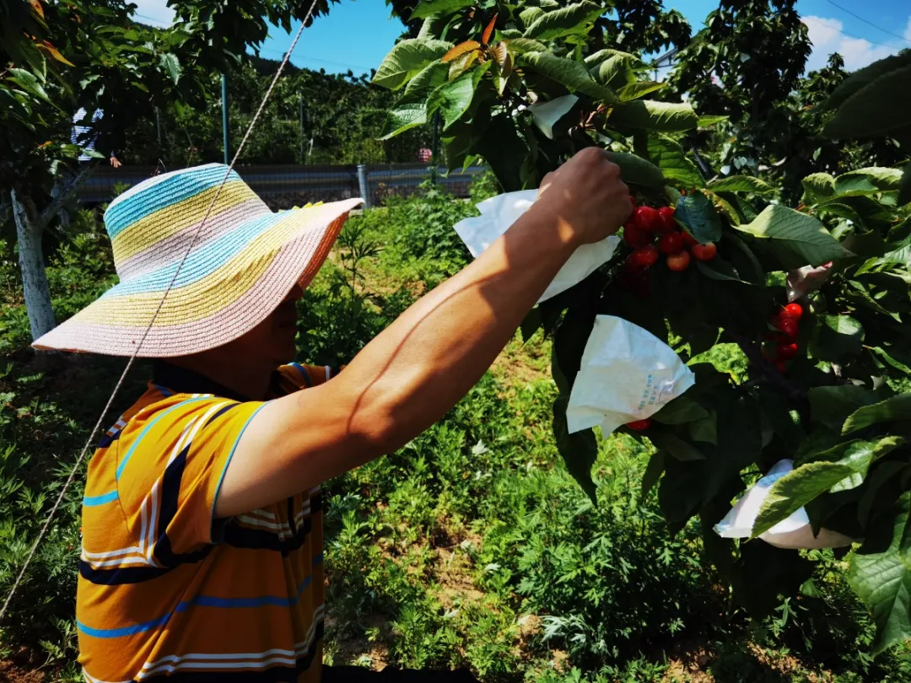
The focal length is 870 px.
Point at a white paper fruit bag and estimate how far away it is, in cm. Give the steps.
Pixel: (512, 213)
Edge pixels: (461, 220), (600, 266)
Size in the image = √((600 - 461)² + (266 - 220)²) = 146 px
Real size ≈ 16.0 cm
Depth = focal length × real size / size in the image = 870 × 16.0 / 146 = 95.3 cm
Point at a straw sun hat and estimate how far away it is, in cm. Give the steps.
Pixel: (208, 273)
Edge pixels: (34, 344), (359, 200)
Size in the image = √((359 - 34)² + (344 - 200)²) = 355 px
Real size ≈ 43.9 cm
Depth = focal length × real size / size in the image = 870 × 43.9 / 355 = 107.6 cm
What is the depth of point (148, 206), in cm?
109.1
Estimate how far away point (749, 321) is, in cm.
106.1
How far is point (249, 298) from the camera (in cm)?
103.9
